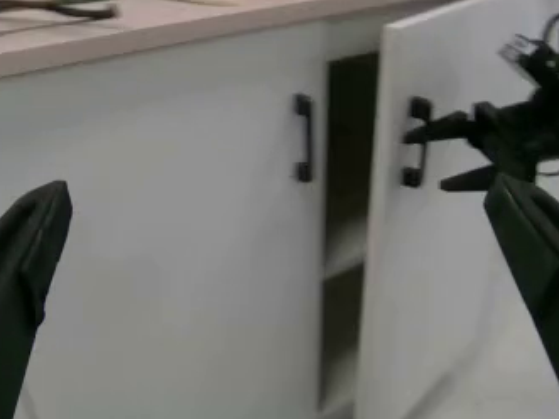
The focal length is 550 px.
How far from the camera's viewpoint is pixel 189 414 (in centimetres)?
71.3

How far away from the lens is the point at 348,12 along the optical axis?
61.3 cm

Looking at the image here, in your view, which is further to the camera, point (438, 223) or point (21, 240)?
point (438, 223)

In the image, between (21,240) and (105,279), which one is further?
(105,279)

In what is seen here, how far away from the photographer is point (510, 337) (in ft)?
4.064

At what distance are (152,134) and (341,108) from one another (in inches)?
9.92

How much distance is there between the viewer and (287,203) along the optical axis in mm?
668

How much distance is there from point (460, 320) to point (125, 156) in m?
0.754

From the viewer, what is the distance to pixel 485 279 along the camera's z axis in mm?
1063

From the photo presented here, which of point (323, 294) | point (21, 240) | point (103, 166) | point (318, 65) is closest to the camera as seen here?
point (21, 240)

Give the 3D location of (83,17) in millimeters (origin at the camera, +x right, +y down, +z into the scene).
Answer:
(-180, -175, 499)

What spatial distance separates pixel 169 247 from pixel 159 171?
0.090 metres

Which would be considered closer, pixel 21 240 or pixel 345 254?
pixel 21 240

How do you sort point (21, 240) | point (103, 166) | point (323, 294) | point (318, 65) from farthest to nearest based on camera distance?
point (323, 294) → point (318, 65) → point (103, 166) → point (21, 240)

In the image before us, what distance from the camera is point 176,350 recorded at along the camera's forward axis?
2.147ft

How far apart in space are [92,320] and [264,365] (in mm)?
279

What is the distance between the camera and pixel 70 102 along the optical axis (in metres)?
0.469

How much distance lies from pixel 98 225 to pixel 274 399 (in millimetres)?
418

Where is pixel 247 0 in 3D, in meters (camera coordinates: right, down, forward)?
(-0.035, -0.215, 0.576)

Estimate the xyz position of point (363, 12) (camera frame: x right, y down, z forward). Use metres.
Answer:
(0.091, -0.217, 0.624)

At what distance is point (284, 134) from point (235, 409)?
0.398 m

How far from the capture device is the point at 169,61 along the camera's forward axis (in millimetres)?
510

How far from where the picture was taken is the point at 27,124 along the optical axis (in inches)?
17.90
